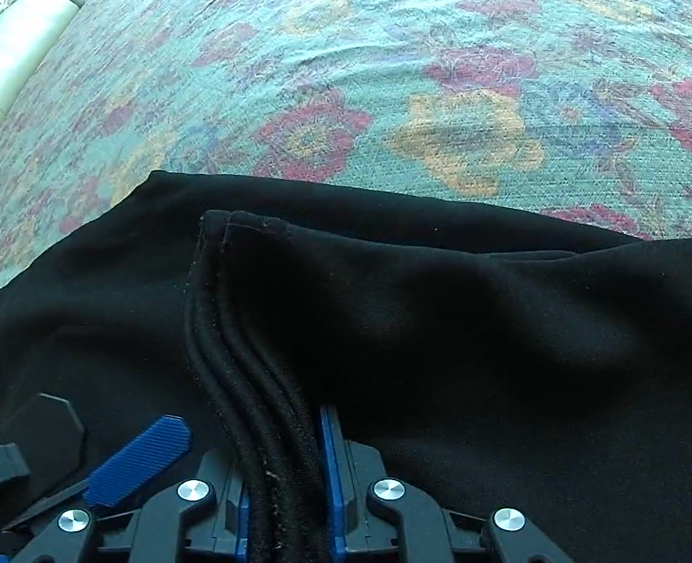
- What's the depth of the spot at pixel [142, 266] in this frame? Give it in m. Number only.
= 0.228
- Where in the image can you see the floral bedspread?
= [420, 63]
